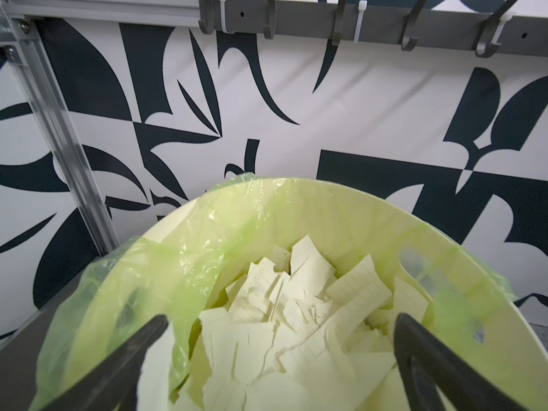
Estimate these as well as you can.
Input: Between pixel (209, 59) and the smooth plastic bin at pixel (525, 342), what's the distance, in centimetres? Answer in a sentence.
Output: The direct distance between pixel (209, 59) and the smooth plastic bin at pixel (525, 342) works out to 41.1cm.
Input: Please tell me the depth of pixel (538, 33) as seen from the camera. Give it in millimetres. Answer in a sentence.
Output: Pixel (538, 33) sits 223mm from the camera.
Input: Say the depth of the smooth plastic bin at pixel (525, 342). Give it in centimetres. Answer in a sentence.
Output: The camera sees the smooth plastic bin at pixel (525, 342) at a depth of 13.5cm.
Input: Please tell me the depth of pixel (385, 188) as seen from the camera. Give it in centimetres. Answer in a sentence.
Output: The distance between the lens and pixel (385, 188) is 37.2cm.
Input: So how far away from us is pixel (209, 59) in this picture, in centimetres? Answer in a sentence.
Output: Pixel (209, 59) is at a depth of 32.5cm.
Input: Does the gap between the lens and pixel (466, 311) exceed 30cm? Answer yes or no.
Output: No.
